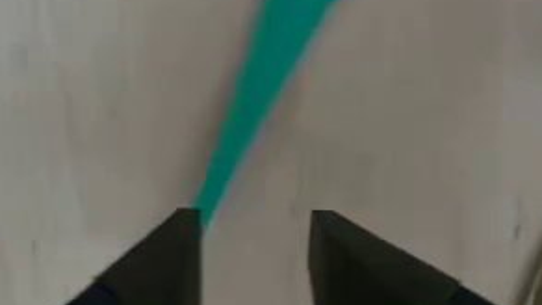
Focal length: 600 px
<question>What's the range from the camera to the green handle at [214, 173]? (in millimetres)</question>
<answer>About 160 mm</answer>
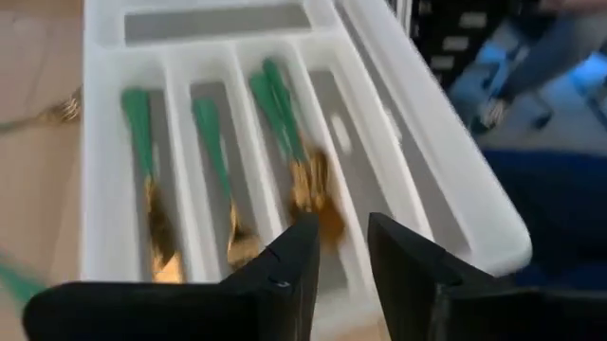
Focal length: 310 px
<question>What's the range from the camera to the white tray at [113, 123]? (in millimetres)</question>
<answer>About 266 mm</answer>
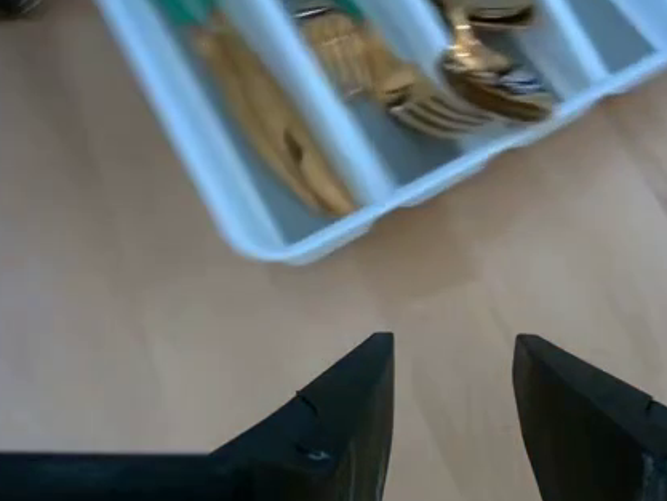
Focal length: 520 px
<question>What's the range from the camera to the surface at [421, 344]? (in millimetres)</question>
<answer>About 214 mm</answer>
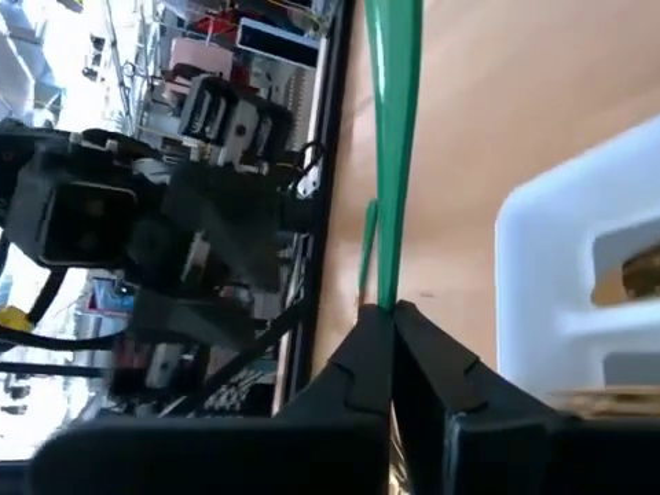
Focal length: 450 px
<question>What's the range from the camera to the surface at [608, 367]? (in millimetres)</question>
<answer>About 201 mm</answer>
